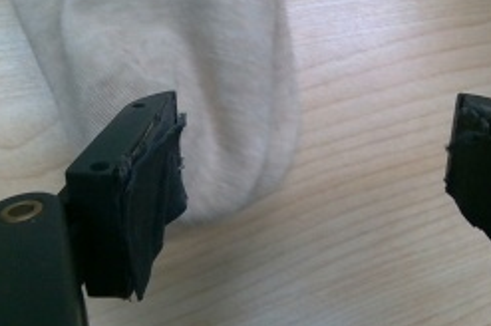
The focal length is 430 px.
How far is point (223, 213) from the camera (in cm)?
14.8
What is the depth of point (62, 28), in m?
0.137
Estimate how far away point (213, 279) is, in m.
0.147
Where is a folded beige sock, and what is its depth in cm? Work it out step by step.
Position in the image: (169, 46)
Endpoints: (43, 73), (290, 49)
Apparent size = √((290 - 43)² + (73 - 49)²) = 248 px
Real size ≈ 8.6 cm
Distance = focal length × real size / apparent size = 430 × 8.6 / 248 = 14.9 cm
